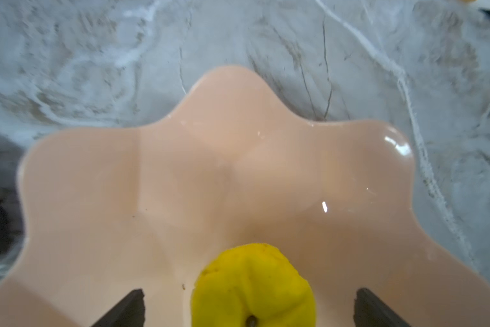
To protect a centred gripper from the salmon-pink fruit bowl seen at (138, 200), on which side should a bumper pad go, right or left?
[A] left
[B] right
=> A
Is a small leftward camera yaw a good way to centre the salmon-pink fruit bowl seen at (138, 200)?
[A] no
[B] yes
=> B
